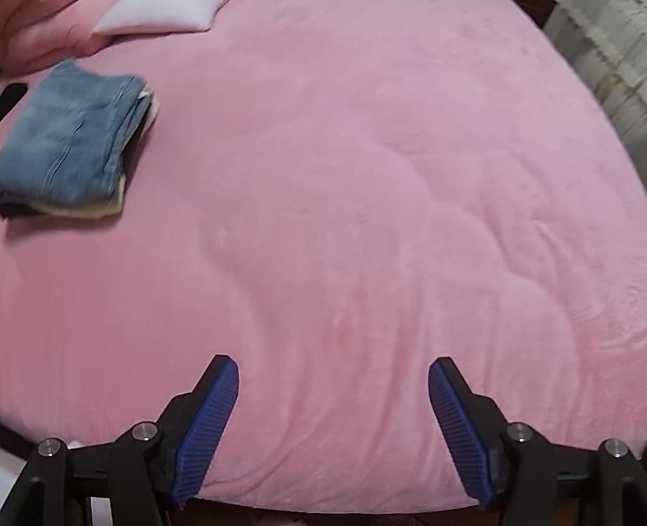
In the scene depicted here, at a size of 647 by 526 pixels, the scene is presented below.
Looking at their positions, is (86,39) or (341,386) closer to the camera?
(341,386)

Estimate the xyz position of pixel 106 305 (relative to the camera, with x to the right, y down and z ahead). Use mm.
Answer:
(-328, 62, 462)

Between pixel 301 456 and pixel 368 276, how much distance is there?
253 millimetres

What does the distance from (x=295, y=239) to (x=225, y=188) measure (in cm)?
15.9

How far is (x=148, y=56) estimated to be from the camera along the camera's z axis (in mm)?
834

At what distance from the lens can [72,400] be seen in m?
0.394

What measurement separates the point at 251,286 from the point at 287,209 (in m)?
0.136

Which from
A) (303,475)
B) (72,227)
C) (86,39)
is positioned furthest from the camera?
(86,39)

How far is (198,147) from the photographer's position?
61.9cm

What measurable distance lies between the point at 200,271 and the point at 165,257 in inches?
2.64

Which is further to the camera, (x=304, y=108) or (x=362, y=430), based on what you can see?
(x=304, y=108)

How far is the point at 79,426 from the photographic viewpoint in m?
0.378

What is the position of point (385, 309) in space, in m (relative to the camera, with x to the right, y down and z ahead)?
(0.081, 0.061, 0.461)

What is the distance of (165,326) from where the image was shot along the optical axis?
1.480 ft

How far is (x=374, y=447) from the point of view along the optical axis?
0.384 m

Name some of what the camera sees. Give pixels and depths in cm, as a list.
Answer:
- pink bed (374, 186): 56.6 cm

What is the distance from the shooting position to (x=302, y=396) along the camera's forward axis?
412 millimetres

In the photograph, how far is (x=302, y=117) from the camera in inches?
26.02
